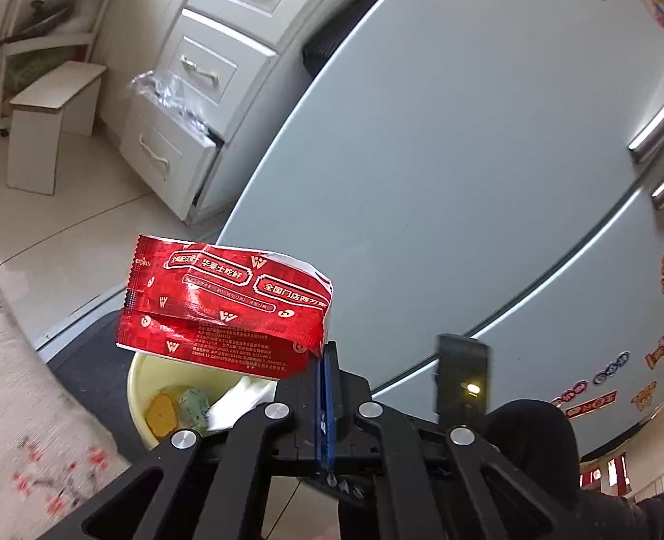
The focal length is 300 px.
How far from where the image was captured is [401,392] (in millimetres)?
467

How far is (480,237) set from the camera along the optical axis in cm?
32.5

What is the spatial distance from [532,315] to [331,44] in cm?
56.2

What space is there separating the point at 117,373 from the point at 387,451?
548 mm

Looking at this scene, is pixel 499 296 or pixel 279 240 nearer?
pixel 499 296

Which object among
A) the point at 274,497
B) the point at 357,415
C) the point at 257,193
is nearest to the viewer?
the point at 357,415

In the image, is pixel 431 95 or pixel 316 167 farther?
pixel 316 167

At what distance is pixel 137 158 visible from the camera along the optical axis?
61.4 cm

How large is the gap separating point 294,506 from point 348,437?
0.585 metres

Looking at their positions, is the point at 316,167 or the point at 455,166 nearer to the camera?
the point at 455,166

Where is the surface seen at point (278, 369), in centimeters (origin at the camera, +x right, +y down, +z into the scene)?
(-2.0, 3.7, 10.5)

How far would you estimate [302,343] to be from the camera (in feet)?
0.340

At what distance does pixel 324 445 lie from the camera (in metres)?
0.075

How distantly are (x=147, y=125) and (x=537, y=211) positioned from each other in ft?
2.593

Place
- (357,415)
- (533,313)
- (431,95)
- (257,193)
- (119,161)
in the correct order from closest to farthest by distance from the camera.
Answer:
(357,415) → (431,95) → (533,313) → (257,193) → (119,161)

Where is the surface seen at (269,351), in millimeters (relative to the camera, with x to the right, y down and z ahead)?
(-23, 30, 104)

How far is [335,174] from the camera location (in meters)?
0.361

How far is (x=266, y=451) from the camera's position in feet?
0.211

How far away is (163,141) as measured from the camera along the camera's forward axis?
561 mm

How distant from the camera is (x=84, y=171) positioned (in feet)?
1.987

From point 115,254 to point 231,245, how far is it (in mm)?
353

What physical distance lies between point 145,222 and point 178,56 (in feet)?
1.431

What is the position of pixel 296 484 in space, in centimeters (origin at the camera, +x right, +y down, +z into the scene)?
(-6.7, 44.5, 49.7)
